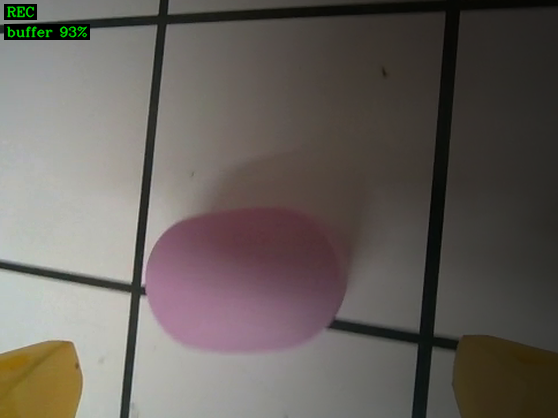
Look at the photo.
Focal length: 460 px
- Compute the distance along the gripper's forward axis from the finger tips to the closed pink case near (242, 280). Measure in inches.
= 1.5
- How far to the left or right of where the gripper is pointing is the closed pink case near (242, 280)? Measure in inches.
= left: 0.2
